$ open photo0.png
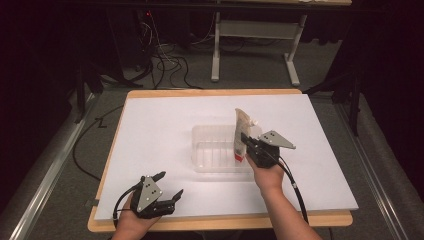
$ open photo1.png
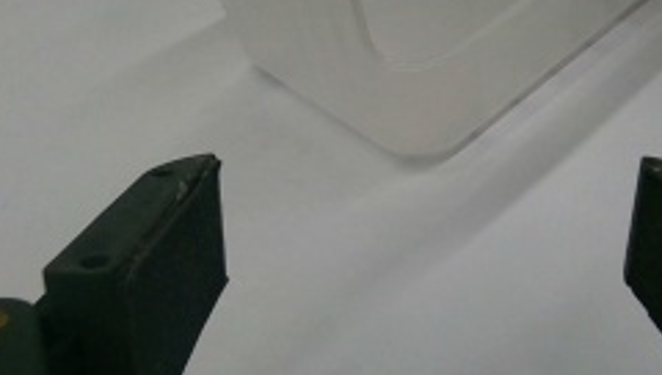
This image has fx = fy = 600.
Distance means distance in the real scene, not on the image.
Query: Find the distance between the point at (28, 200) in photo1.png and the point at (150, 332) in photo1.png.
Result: Around 20.6 cm
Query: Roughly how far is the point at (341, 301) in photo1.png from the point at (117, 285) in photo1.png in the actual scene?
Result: Around 12.4 cm
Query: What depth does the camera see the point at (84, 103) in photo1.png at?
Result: Around 29.8 cm
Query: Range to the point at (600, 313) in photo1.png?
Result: Around 16.8 cm
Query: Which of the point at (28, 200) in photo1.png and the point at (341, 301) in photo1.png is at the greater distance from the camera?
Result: The point at (28, 200) in photo1.png
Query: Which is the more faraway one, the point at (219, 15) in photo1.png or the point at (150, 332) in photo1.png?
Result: The point at (219, 15) in photo1.png
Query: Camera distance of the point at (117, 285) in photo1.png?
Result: Around 7.0 cm
